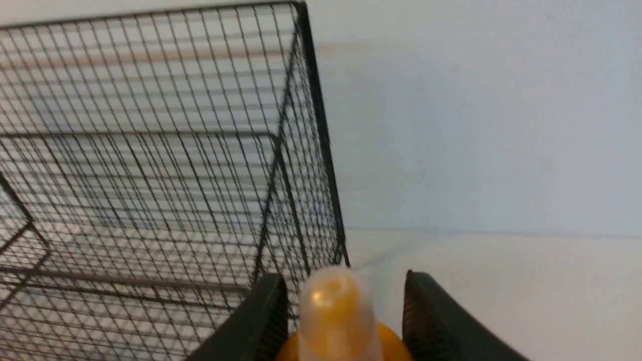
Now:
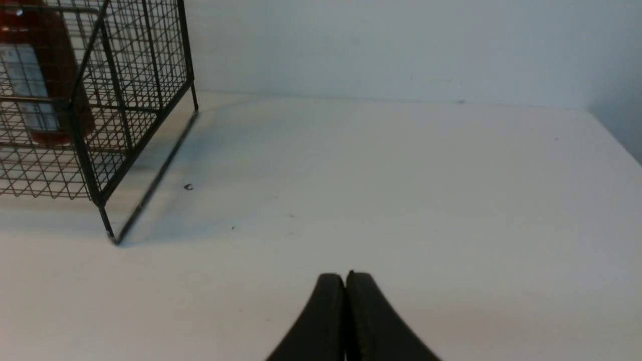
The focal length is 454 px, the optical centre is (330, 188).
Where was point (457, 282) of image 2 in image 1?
out of view
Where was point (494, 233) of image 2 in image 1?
out of view
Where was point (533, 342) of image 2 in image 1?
out of view
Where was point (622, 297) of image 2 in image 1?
out of view
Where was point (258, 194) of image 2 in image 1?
out of view
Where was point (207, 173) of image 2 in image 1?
out of view
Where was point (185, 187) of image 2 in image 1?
out of view
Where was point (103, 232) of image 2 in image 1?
out of view
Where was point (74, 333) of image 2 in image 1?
out of view
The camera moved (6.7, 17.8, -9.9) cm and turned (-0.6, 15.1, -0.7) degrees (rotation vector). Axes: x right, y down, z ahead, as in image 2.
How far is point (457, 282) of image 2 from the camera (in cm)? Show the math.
In image 1: out of view, so can't triangulate
Depth by eye ~ 33.6 cm
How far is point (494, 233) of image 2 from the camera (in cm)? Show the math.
In image 1: out of view, so can't triangulate
Depth by eye ~ 38.4 cm
